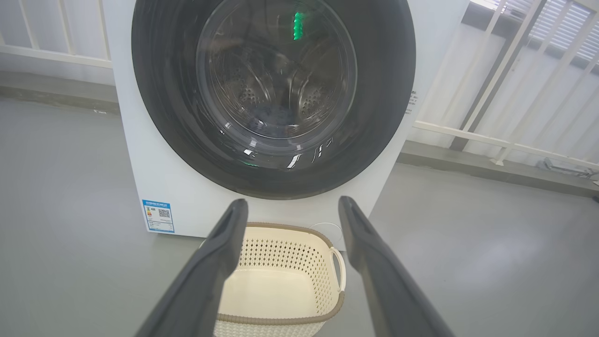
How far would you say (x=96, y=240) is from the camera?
560 millimetres

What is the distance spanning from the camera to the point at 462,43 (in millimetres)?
1160

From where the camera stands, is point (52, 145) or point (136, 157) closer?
point (136, 157)

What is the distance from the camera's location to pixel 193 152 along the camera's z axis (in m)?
0.429

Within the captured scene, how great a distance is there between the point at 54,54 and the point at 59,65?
0.085m

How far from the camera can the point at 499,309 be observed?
59.8 centimetres

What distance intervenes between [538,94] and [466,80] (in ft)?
1.603

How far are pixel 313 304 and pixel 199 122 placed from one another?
46.8 cm

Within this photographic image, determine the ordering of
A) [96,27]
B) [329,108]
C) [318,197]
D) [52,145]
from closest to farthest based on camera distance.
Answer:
[329,108]
[318,197]
[52,145]
[96,27]

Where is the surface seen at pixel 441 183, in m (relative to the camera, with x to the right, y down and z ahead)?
(0.750, 0.103, 1.195)

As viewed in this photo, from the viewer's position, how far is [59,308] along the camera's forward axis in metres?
0.419

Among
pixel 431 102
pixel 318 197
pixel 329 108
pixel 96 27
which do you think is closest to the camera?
pixel 329 108

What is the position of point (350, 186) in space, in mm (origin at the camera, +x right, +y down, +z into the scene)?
(121, 52, 534)

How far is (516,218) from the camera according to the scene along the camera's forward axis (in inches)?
40.01

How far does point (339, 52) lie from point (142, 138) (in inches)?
16.03

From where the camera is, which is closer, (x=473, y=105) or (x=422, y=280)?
(x=422, y=280)

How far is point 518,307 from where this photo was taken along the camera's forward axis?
611 millimetres

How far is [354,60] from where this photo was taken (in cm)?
37.9

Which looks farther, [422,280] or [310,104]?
[422,280]

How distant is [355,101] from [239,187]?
0.930 feet

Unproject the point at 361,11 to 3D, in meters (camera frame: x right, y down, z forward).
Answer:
(0.091, -0.224, 0.329)

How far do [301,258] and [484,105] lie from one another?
1462 mm

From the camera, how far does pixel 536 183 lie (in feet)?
4.394
